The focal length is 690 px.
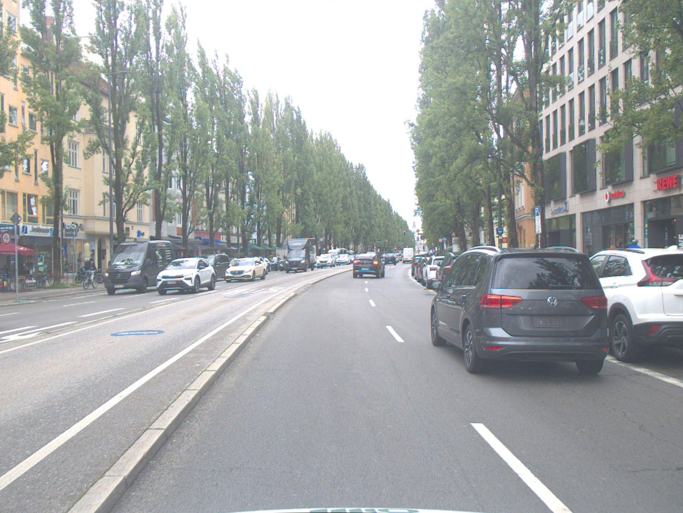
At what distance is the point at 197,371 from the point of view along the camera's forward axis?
8550mm

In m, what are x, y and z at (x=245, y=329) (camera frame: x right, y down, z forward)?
(-1.89, 1.36, 13.46)

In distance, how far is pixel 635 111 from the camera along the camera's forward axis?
18978 mm

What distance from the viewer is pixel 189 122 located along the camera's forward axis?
63298 mm

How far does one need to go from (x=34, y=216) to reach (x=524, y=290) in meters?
48.9

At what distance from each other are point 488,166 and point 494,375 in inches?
1362

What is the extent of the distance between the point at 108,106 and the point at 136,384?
195 feet

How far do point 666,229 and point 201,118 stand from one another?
4272cm

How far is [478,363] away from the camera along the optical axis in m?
9.00

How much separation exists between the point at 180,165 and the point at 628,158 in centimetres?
4186

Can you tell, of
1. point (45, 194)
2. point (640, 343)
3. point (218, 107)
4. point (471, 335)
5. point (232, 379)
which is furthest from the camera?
point (218, 107)

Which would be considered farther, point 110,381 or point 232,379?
point 232,379

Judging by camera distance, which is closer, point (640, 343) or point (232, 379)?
point (232, 379)

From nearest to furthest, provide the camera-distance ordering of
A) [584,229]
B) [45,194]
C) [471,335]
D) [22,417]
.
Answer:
1. [22,417]
2. [471,335]
3. [584,229]
4. [45,194]

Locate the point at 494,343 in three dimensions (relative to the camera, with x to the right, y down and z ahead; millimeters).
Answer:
(1855, 1002, 8375)

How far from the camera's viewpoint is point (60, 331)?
48.0 feet

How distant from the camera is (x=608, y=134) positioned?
17417 millimetres

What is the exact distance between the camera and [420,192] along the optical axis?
75.2 m

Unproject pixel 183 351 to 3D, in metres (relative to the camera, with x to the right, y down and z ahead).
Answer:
(-2.41, 1.38, 10.46)

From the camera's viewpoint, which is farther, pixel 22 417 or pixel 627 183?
pixel 627 183

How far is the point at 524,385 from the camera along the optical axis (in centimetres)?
839

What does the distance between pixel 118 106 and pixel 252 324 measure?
55352mm

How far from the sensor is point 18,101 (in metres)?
48.5
